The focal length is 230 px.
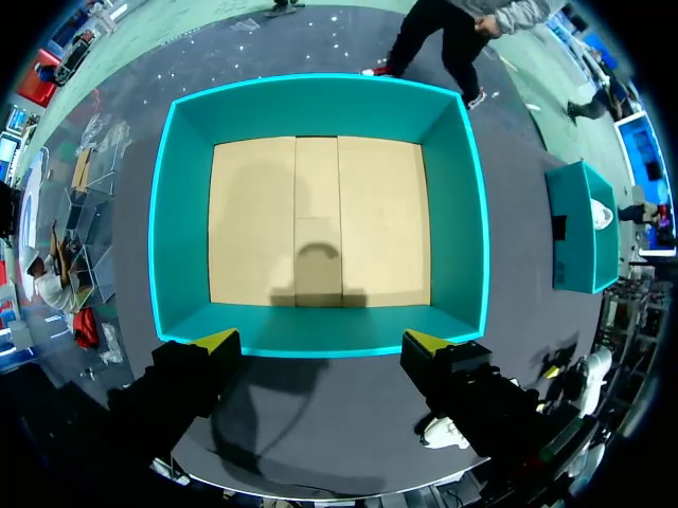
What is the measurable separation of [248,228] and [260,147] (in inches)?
5.18

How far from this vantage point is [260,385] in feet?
1.082

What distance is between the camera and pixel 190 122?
228 mm

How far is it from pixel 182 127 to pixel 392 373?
1.627 feet

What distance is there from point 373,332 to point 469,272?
0.134 metres

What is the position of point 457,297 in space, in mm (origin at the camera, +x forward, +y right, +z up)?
(254, 162, -58)

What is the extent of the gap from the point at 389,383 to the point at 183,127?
0.512m

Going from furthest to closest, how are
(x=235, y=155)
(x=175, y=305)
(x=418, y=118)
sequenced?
(x=235, y=155), (x=418, y=118), (x=175, y=305)

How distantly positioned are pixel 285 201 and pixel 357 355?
23.3 cm

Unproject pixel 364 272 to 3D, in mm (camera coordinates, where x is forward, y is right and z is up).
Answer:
(327, 49, -28)

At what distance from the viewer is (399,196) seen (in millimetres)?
328

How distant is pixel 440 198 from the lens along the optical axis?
0.292 metres

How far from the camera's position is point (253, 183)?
12.59 inches

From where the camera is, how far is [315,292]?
1.066ft

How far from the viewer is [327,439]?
0.336m

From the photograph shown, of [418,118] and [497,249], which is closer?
[418,118]

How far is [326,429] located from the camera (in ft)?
1.099

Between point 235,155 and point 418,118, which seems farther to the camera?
point 235,155

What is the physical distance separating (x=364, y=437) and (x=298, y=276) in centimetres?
36.0

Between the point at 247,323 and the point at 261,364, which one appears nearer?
the point at 247,323

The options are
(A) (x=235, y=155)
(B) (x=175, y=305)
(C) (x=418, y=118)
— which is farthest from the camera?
(A) (x=235, y=155)

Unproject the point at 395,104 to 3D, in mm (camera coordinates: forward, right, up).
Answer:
(236, 83, 194)

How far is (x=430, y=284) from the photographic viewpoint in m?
0.332
